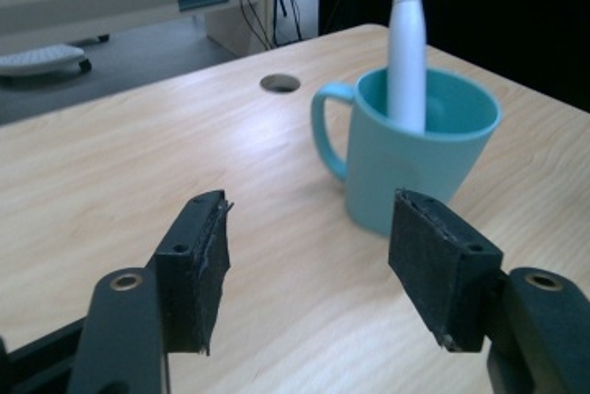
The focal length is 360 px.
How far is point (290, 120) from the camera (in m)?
0.376
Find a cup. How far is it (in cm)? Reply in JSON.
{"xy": [399, 160], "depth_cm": 21.9}
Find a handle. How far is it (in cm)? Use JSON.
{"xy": [336, 91], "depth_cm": 24.2}
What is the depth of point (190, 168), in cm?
32.1
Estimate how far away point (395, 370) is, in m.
0.201
